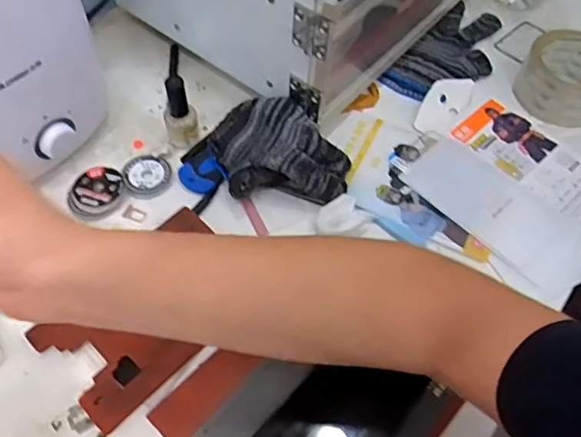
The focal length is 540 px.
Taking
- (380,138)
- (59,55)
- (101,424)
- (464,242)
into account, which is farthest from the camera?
(380,138)

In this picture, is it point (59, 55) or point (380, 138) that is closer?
point (59, 55)

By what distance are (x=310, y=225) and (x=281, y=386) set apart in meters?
0.153

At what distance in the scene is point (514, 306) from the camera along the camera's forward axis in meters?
0.325

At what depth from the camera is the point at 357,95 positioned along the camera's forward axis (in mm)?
587

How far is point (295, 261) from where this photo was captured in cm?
30.6

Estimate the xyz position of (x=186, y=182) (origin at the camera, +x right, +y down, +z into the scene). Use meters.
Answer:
(-0.100, -0.034, 0.519)

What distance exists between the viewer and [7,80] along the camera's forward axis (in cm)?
41.6

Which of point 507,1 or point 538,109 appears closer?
point 538,109

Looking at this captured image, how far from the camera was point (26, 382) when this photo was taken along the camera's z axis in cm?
42.0

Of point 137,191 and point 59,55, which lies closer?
point 59,55

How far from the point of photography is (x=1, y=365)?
0.425 m

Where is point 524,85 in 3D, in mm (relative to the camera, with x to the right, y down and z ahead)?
(253, -144, 581)

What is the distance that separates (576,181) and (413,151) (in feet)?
0.531

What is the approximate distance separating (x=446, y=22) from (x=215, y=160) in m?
0.346

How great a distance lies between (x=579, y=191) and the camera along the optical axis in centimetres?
52.4

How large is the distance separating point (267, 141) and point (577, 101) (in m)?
0.346

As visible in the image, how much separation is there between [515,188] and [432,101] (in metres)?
0.131

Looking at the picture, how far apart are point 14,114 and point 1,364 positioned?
0.199 metres

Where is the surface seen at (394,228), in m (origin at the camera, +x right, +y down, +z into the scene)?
(0.097, 0.009, 0.502)

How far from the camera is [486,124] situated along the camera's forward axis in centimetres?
57.3

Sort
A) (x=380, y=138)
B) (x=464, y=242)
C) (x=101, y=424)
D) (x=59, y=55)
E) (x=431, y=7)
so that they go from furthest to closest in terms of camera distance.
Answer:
(x=431, y=7) > (x=380, y=138) > (x=464, y=242) > (x=59, y=55) > (x=101, y=424)

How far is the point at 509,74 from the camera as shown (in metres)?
0.619
